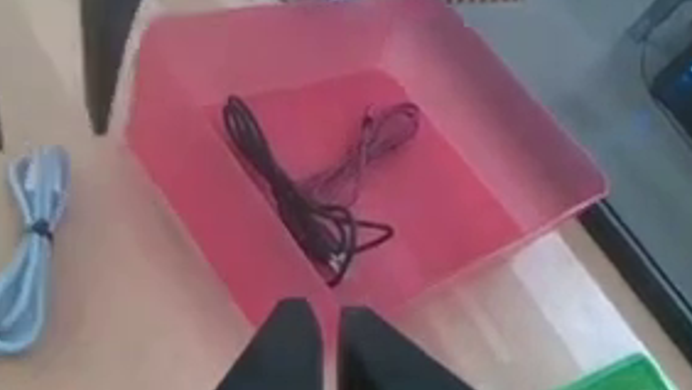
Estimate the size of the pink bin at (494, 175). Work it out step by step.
True size ≈ 19.2 cm
Edge pixels: (265, 6), (443, 280)
Size in the image = √((443 − 265)² + (280 − 6)²) = 327 px
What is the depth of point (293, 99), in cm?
52.0
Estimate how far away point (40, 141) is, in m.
0.41
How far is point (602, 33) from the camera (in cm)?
320.4
